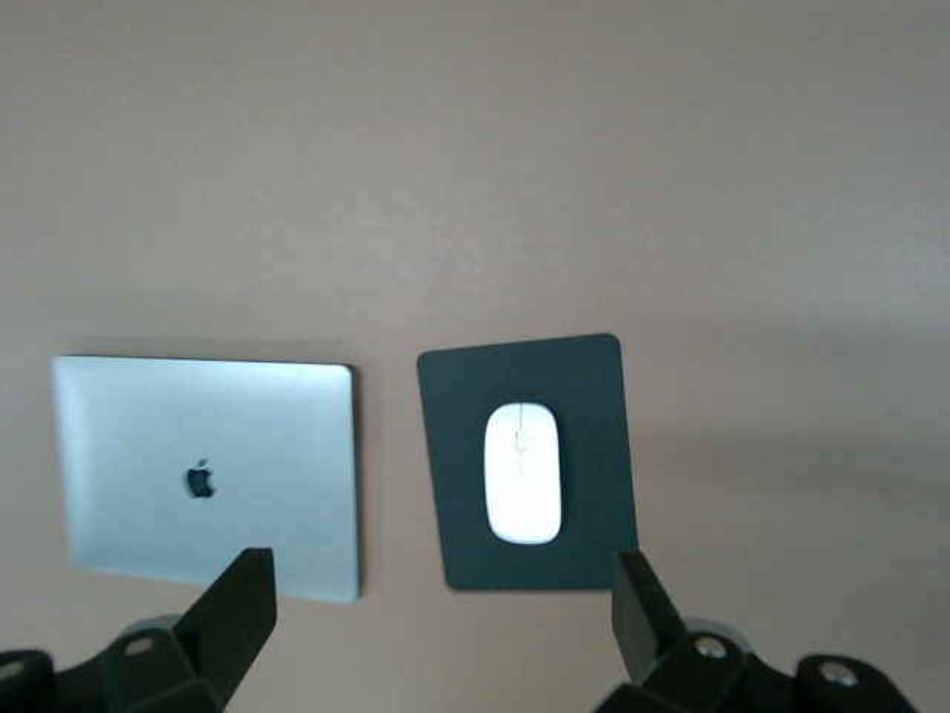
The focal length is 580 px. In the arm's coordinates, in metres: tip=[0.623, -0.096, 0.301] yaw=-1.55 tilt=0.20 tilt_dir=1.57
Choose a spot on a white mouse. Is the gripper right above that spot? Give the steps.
White mouse: at (523, 459)
Where the gripper would land: (542, 411)
Error right in the picture ≈ -0.014 m
Error up in the picture ≈ -0.037 m
Picture right, in the arm's axes = (cos(yaw), sin(yaw)) = (cos(-1.55), sin(-1.55)) = (0.021, -1.000)
Picture up, in the arm's axes = (-sin(yaw), cos(yaw)) = (1.000, 0.021)
Move = error right × picture right + error up × picture up = -0.014 × (0.021, -1.000) + (-0.037) × (1.000, 0.021) = (-0.037, 0.013) m
Goal = tip + move = (0.623, -0.096) + (-0.037, 0.013) = (0.586, -0.083) m
Distance to move = √((-0.037)² + 0.013²) = 0.039 m
Lined up (within 0.02 m)? 0.039 ≥ 0.02, so no
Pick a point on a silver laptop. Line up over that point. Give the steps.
Silver laptop: at (196, 461)
Where the gripper would land: (542, 411)
Error right in the picture ≈ -0.314 m
Error up in the picture ≈ -0.050 m
Picture right, in the arm's axes = (cos(yaw), sin(yaw)) = (cos(-1.55), sin(-1.55)) = (0.021, -1.000)
Picture up, in the arm's axes = (-sin(yaw), cos(yaw)) = (1.000, 0.021)
Move = error right × picture right + error up × picture up = -0.314 × (0.021, -1.000) + (-0.050) × (1.000, 0.021) = (-0.057, 0.313) m
Goal = tip + move = (0.623, -0.096) + (-0.057, 0.313) = (0.566, 0.217) m
Distance to move = √((-0.057)² + 0.313²) = 0.318 m
Already lined up (within 0.02 m)? 0.318 ≥ 0.02, so no
